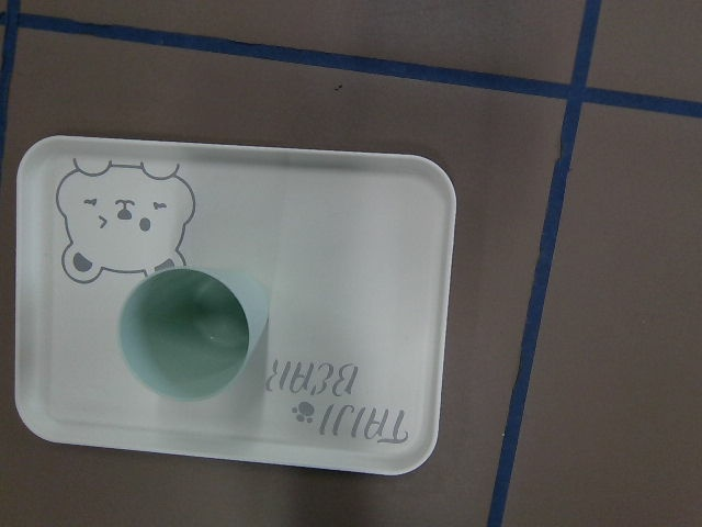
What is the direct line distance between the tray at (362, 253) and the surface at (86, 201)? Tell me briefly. Looks like 20.3 cm.
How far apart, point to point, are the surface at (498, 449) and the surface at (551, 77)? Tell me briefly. Roughly 26.0 cm in a straight line.
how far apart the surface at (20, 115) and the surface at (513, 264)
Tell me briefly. Looks like 36.9 cm.
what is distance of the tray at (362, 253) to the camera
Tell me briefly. Roughly 35.5 cm from the viewpoint.
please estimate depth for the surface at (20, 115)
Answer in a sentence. It's 36.7 cm away.
